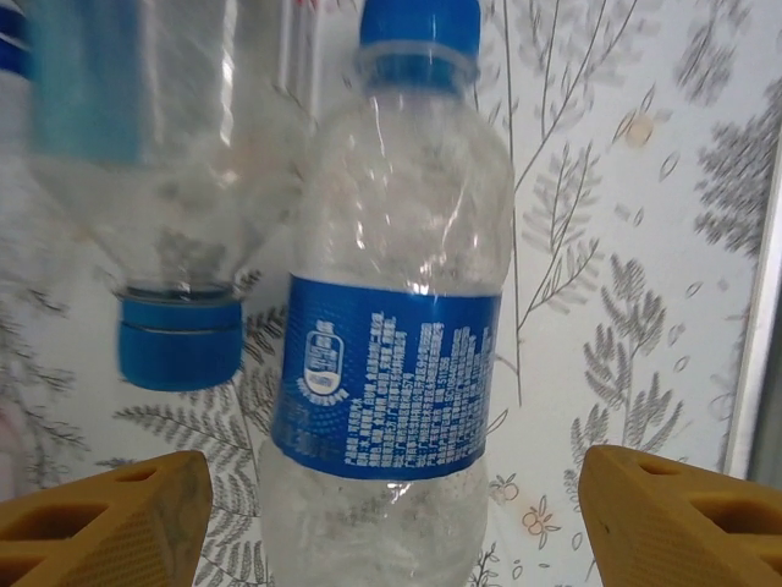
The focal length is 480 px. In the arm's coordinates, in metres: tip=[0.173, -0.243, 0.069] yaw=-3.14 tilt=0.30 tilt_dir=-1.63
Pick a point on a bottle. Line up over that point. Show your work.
Bottle: at (373, 482)
Spot straight below the gripper: (394, 450)
Gap right in the image ≈ -0.004 m
Gap up in the image ≈ -0.008 m
Image right, in the arm's axes = (cos(yaw), sin(yaw)) = (cos(-3.14), sin(-3.14)) = (-1.000, -0.002)
Image up, in the arm's axes = (-sin(yaw), cos(yaw)) = (0.002, -1.000)
Move = gap right × image right + gap up × image up = -0.004 × (-1.000, -0.002) + (-0.008) × (0.002, -1.000) = (0.004, 0.008) m
Goal = tip + move = (0.173, -0.243) + (0.004, 0.008) = (0.177, -0.235) m
Length of the move = √(0.004² + 0.008²) = 0.009 m
Lined up before moving (within 0.02 m)? 0.009 < 0.02, so yes
